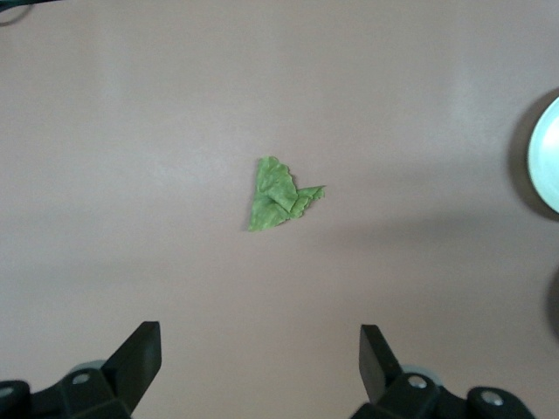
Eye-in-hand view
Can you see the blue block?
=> Nope
Tell me how far it is between the lettuce located at (281, 196) and the spot at (271, 24).
=> Around 24.7cm
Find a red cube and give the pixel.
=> Not in this picture
How far does the camera sit from the spot at (538, 316)?
=> Around 49.8cm
Distance between the spot at (502, 108) and the spot at (396, 213) please
=> Around 20.5cm
